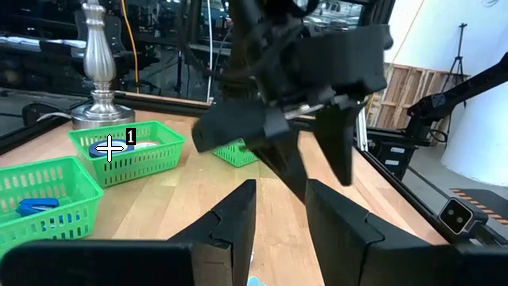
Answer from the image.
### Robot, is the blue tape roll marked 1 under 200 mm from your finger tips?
no

